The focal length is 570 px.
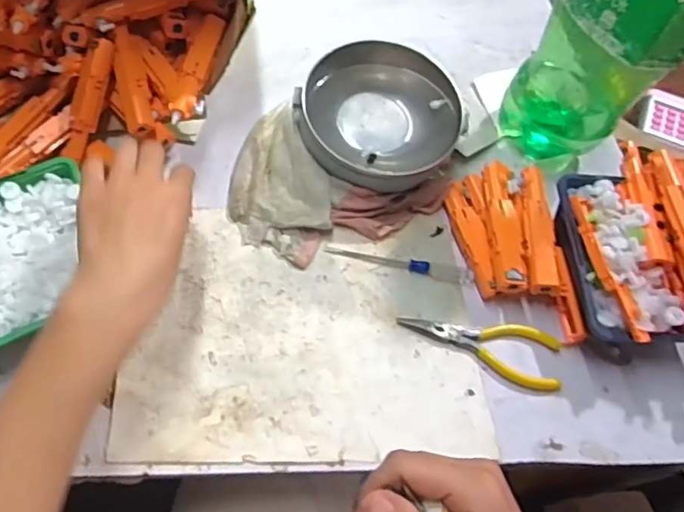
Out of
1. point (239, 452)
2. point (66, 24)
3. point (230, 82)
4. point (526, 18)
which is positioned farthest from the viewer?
point (526, 18)

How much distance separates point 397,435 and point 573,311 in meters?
0.18

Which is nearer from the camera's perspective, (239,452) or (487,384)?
(239,452)

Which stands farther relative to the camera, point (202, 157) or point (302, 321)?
point (202, 157)

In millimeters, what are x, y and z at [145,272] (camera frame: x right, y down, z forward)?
(-118, 9, 330)

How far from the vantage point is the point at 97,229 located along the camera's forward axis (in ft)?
1.08

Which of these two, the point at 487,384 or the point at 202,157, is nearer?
the point at 487,384

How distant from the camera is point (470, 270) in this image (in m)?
0.51

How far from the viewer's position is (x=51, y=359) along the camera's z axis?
0.30 m

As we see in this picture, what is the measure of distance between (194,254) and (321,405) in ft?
0.52

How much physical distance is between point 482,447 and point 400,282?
0.14 metres

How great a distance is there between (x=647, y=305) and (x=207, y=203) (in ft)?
1.18

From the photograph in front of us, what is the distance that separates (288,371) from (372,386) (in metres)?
0.07

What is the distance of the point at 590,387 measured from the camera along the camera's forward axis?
489mm

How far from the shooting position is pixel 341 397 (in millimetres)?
443

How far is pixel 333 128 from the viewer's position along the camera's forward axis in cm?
51.5

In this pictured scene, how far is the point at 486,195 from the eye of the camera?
0.53m

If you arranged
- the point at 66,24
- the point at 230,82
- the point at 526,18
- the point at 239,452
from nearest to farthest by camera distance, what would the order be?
the point at 239,452 < the point at 66,24 < the point at 230,82 < the point at 526,18

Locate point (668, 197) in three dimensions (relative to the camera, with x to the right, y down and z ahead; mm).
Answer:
(254, -50, 480)

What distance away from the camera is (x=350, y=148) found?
515 mm

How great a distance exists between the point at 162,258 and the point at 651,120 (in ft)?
2.17

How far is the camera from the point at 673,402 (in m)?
0.49

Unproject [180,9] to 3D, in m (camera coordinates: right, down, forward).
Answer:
(-0.148, -0.226, 0.482)
